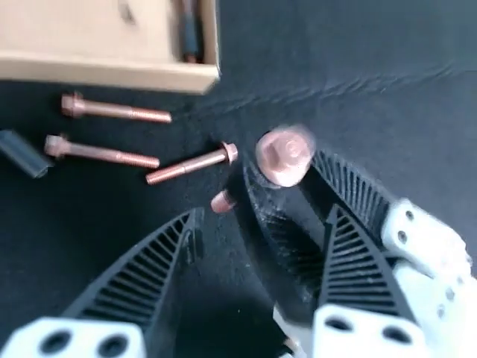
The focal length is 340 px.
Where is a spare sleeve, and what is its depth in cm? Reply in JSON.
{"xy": [21, 152], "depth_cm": 22.6}
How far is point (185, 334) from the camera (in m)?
0.253
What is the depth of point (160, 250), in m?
0.107
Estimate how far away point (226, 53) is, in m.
0.284
